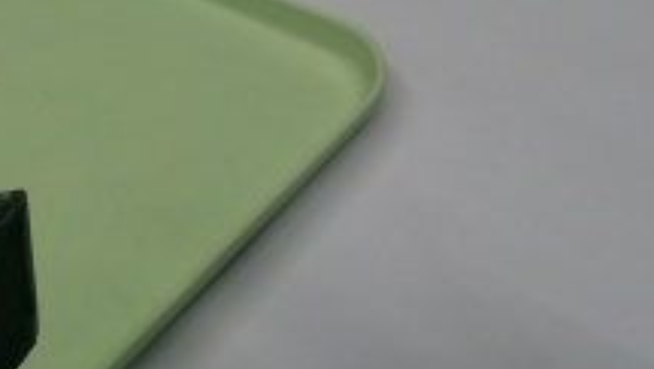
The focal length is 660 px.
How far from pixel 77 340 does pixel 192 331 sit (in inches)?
1.16

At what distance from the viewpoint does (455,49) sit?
10.15 inches

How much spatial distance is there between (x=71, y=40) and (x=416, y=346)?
174 millimetres

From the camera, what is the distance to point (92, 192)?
0.653 ft

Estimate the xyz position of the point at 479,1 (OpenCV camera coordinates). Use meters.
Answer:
(0.064, -0.077, 0.280)

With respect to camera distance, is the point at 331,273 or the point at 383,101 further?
the point at 383,101

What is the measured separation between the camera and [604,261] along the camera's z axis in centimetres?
19.3

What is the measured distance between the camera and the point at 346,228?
0.651ft

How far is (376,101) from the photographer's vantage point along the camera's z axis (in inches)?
8.79

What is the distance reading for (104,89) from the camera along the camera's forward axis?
0.230 metres

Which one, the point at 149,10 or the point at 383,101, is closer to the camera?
the point at 383,101

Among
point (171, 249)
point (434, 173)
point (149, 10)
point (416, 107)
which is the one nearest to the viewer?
point (171, 249)

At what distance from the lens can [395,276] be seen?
188mm

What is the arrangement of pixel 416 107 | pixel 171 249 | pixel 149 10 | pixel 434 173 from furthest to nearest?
pixel 149 10 > pixel 416 107 > pixel 434 173 > pixel 171 249

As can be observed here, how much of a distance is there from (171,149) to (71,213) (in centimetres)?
3.8

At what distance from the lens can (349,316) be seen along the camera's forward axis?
0.586ft

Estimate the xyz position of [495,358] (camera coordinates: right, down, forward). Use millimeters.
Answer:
(42, 44, 172)

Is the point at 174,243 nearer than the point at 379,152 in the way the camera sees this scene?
Yes

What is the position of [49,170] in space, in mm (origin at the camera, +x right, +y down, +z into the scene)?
(-88, -4, 204)

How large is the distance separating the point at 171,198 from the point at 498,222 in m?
0.099

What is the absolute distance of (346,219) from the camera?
0.201 metres

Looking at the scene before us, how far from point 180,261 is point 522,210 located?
10.4 cm

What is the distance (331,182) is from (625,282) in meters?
0.088
